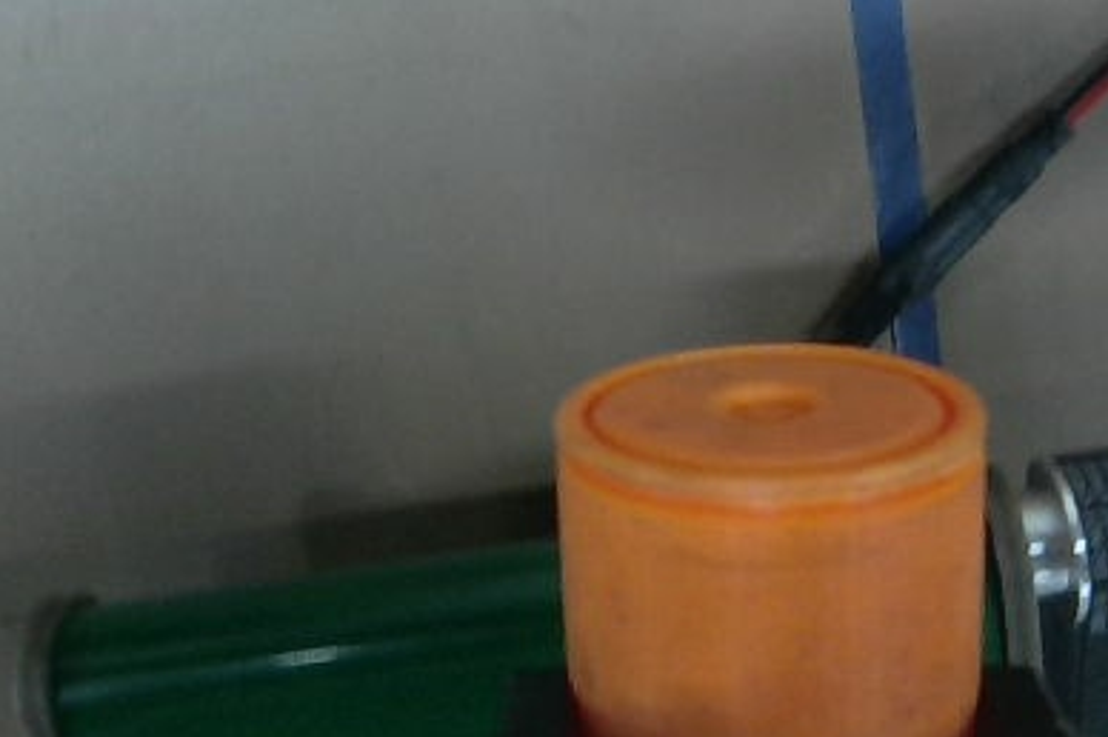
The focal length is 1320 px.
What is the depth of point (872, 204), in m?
0.266
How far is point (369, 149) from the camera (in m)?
0.259
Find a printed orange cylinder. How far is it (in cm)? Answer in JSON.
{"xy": [775, 512], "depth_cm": 12.5}
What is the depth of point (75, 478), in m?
0.275
